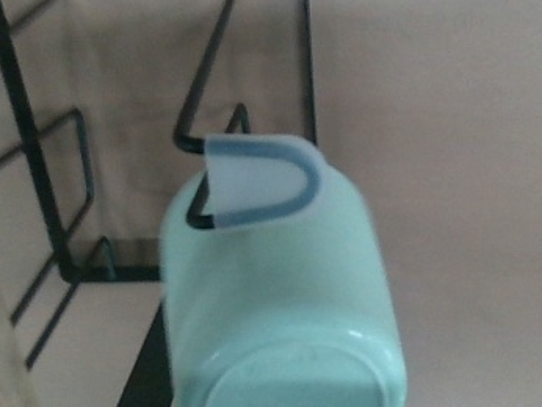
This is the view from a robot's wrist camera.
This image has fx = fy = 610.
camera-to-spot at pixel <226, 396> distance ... 6 inches.
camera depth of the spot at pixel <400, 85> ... 10 inches.
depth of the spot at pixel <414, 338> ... 13 inches.
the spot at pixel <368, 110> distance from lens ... 11 inches.
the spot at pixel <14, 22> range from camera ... 10 inches.
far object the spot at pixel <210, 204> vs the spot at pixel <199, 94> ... The spot at pixel <199, 94>.
